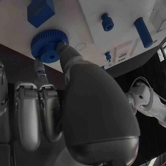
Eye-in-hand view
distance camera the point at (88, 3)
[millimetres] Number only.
82

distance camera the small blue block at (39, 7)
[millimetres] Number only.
59

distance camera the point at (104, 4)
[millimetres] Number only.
89

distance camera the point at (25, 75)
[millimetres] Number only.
219

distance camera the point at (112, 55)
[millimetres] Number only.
280

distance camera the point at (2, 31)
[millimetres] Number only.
81

